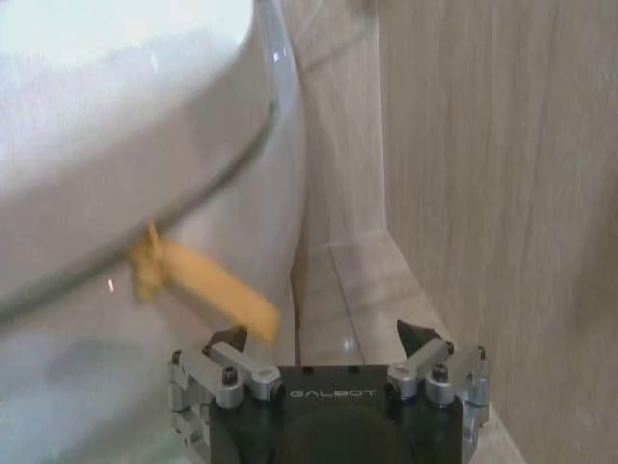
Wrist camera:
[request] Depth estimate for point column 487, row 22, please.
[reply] 15.4 inches from the camera.
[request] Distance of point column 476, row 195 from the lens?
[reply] It's about 18.4 inches away.
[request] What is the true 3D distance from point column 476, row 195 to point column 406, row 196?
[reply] Roughly 10.8 inches in a straight line.
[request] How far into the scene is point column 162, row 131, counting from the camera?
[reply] Approximately 8.0 inches.
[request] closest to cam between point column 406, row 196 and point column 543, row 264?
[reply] Point column 543, row 264 is nearer the lens.
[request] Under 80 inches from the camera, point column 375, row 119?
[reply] Yes
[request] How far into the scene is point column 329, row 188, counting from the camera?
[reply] I'd say 34.0 inches.
